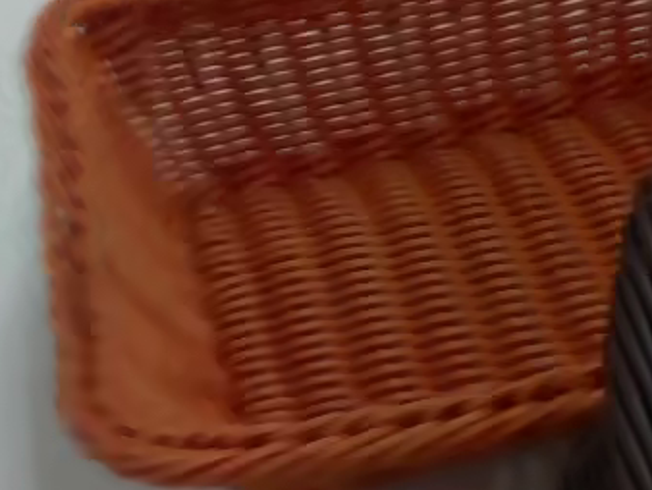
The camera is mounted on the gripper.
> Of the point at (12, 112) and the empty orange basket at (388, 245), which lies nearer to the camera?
empty orange basket at (388, 245)
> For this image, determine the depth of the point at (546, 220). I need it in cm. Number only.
43.5
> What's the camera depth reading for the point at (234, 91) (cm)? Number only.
45.5
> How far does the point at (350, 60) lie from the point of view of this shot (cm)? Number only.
45.6
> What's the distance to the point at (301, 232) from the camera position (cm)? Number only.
44.6
